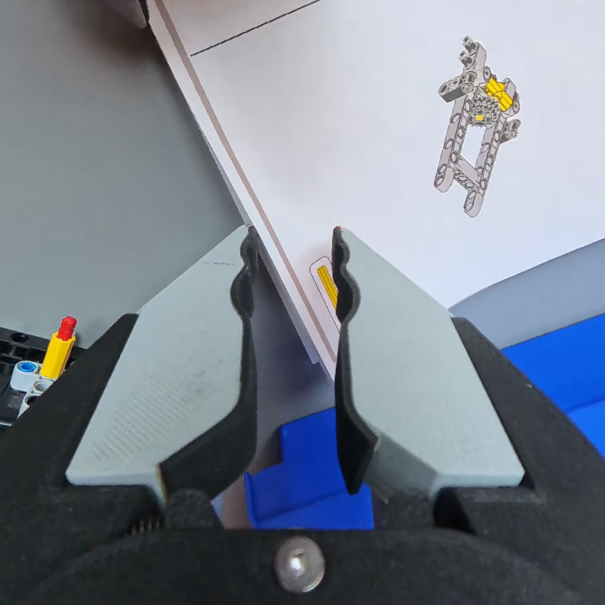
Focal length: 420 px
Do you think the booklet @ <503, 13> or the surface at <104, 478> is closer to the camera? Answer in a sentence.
When the booklet @ <503, 13> and the surface at <104, 478> are compared by distance to the camera, the closer is the surface at <104, 478>.
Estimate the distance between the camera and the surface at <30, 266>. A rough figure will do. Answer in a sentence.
From where the picture was taken, the surface at <30, 266> is about 16 centimeters away.
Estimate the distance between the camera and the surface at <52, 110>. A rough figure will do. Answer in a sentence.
In camera coordinates, the surface at <52, 110> has a depth of 13 centimeters.
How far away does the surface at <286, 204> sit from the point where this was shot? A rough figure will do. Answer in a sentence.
Along the camera's viewing axis, the surface at <286, 204> is 16 centimeters out.
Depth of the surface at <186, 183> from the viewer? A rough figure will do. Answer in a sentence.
The depth at the surface at <186, 183> is 15 centimeters.
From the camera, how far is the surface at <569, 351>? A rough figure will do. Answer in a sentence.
The depth at the surface at <569, 351> is 21 centimeters.
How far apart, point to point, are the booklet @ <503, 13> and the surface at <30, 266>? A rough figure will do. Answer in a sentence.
Measured in 3D, the distance from the booklet @ <503, 13> to the surface at <30, 266> is 19 centimeters.
